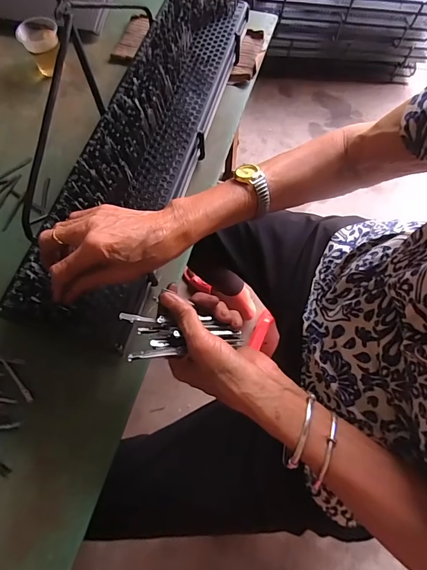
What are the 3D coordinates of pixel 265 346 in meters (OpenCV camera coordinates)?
(0.138, 0.157, 1.021)

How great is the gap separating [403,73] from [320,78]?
0.323m

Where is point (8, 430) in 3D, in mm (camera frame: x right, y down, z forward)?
(-230, 157, 423)

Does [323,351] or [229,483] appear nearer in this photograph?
[323,351]

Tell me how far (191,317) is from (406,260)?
0.203 meters

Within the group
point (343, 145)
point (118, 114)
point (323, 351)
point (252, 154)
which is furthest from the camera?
point (252, 154)

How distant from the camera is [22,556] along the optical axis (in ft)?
1.268

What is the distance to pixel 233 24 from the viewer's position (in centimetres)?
56.6

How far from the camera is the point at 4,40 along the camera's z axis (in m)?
0.640

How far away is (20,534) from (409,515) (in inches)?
14.02

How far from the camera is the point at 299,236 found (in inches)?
22.42

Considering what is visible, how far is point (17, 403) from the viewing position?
431 millimetres

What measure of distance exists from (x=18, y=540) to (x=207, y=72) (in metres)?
0.625

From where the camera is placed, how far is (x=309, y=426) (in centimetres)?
32.4

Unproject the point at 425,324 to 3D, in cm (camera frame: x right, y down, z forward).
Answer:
(16.8, 2.9, 30.4)

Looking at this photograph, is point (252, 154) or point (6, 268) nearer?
point (6, 268)

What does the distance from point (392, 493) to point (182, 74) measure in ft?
1.830

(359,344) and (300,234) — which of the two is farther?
(300,234)

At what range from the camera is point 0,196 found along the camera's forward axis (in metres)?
0.522

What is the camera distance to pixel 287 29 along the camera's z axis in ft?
4.021

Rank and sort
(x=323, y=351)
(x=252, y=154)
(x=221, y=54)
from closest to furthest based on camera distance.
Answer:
(x=323, y=351) → (x=221, y=54) → (x=252, y=154)

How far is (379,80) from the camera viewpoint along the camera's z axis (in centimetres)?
142.5

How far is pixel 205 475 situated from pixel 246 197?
1.156ft
